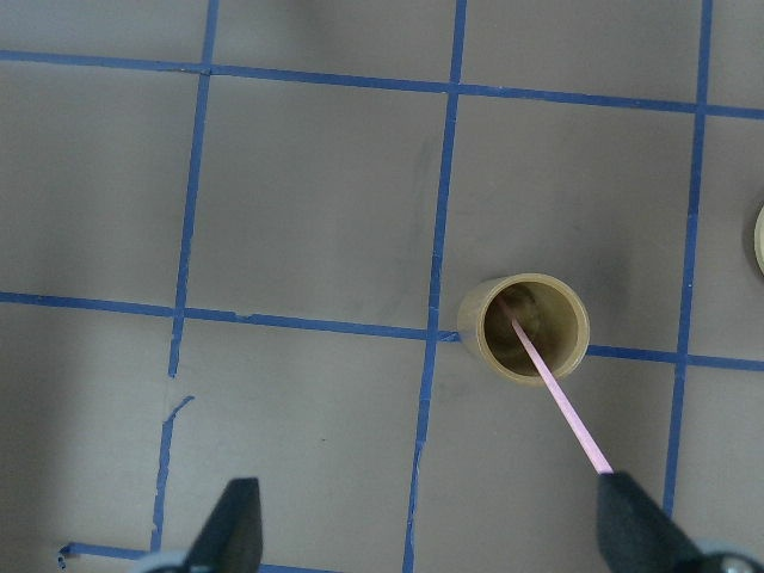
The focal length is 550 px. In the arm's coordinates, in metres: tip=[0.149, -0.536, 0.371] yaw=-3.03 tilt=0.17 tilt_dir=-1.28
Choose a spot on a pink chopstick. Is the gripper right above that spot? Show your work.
Pink chopstick: at (561, 400)
Spot straight below the gripper: (411, 375)
Offset right in the picture: about 0.101 m
Offset up in the picture: about -0.004 m
Picture right, in the arm's axes = (cos(yaw), sin(yaw)) = (cos(-3.03), sin(-3.03)) = (-0.994, -0.111)
Picture up, in the arm's axes = (-sin(yaw), cos(yaw)) = (0.111, -0.994)
Move = offset right * picture right + offset up * picture up = 0.101 * (-0.994, -0.111) + (-0.004) * (0.111, -0.994) = (-0.101, -0.007) m
Target = tip + move = (0.149, -0.536) + (-0.101, -0.007) = (0.048, -0.543) m
Distance to move = sqrt((-0.101)^2 + (-0.007)^2) = 0.101 m
Lined up (within 0.02 m)? 0.101 >= 0.02, so no
